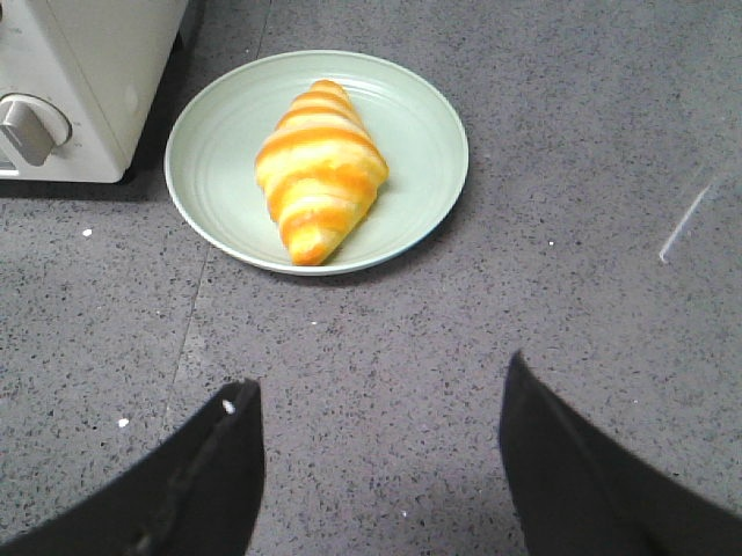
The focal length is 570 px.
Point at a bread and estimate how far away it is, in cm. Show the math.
Position in the image: (320, 167)
Endpoints: (266, 202), (372, 142)
Span in pixels = sqrt((372 - 266)^2 + (202 - 142)^2) = 122 px
Physical span: about 7.4 cm
Distance from the camera = focal length * physical span / span in pixels = 570 * 7.4 / 122 = 34.6 cm
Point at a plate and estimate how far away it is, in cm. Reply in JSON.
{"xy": [220, 132], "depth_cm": 40.3}
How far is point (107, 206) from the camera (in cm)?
38.1
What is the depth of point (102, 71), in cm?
31.7
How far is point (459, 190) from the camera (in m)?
0.354
